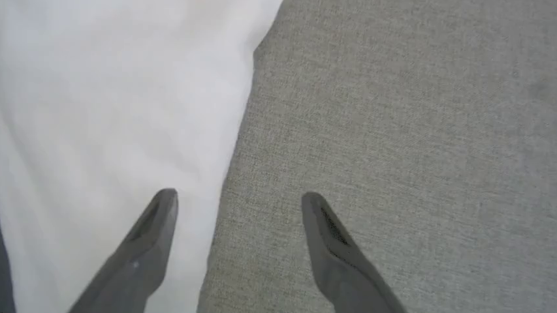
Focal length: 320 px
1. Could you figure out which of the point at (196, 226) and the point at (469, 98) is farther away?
point at (469, 98)
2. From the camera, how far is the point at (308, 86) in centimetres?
17
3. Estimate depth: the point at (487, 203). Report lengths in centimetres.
17
